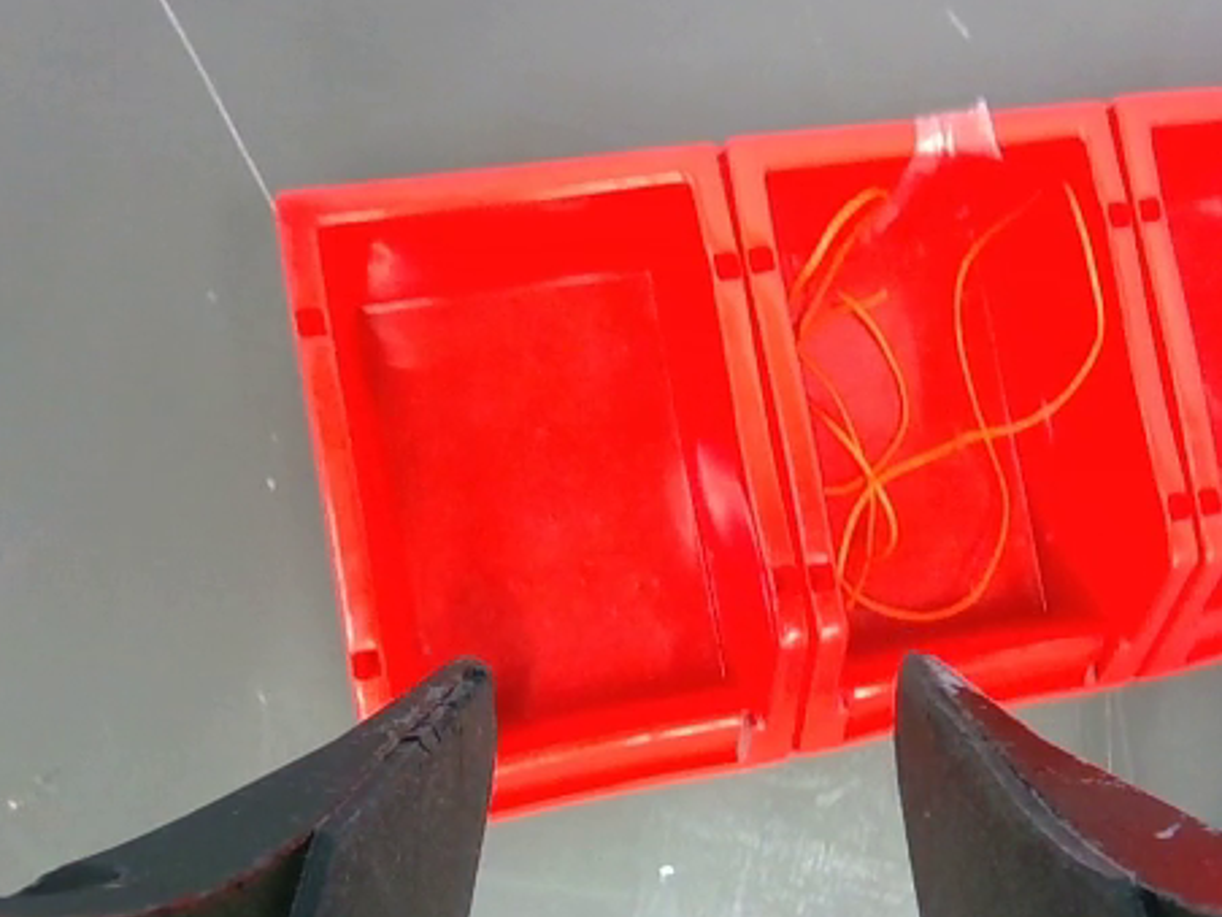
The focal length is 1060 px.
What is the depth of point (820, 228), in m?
0.324
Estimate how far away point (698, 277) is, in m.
0.302
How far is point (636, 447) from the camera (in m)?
0.363
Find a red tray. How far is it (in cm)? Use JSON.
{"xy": [542, 439], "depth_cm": 35.8}
